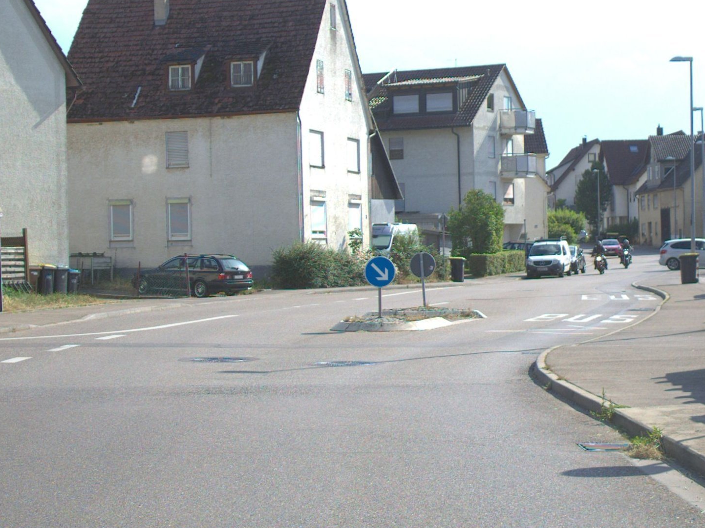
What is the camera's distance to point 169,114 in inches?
2541

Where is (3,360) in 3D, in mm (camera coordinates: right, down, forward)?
(-4672, 1286, 22385)

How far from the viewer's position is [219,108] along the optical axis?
63619 mm

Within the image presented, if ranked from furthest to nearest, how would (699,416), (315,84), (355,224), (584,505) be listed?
(355,224) → (315,84) → (699,416) → (584,505)

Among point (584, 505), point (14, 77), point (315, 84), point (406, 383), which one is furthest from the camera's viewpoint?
point (315, 84)

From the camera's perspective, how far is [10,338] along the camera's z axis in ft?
89.9

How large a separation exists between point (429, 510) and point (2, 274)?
29.5 metres

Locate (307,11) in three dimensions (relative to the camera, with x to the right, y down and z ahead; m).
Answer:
(-1.77, -9.92, 66.11)

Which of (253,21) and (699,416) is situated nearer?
(699,416)

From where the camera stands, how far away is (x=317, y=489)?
10.1 metres

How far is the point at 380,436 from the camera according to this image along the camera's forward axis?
12763mm

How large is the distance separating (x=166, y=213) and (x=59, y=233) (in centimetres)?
1374

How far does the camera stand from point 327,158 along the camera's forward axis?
6451 centimetres

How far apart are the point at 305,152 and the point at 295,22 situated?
19.7 ft

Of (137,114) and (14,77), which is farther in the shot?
(137,114)

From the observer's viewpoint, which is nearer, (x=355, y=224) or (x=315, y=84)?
(x=315, y=84)

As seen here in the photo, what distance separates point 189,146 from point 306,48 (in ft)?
19.3

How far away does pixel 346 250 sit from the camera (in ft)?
202

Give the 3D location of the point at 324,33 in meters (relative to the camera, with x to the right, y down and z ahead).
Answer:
(-1.10, -8.88, 64.88)

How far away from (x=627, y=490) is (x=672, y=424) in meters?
2.49

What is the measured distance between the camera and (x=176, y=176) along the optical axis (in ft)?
212

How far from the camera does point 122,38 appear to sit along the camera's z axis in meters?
67.4

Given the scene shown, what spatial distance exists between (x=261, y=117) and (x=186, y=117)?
3000 mm
